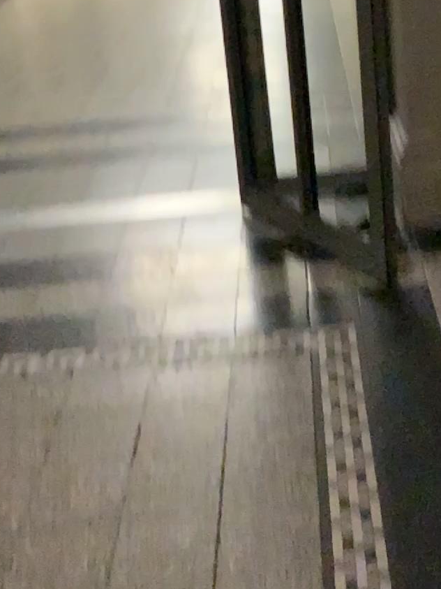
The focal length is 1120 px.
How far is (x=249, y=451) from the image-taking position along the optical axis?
2.47 m

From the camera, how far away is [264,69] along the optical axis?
347 centimetres

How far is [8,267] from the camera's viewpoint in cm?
347

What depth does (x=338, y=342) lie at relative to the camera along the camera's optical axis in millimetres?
2831

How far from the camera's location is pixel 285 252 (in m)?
3.32

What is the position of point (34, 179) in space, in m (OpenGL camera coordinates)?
(-0.68, 0.42, -4.12)

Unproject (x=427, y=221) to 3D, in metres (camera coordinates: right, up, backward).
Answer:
(0.64, 0.22, -3.40)

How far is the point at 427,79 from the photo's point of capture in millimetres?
3410

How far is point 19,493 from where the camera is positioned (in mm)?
2428

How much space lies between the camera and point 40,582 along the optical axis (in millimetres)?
2164

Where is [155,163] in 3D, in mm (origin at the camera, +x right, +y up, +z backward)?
(-242, 483, -4123)

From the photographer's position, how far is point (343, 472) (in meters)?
2.34
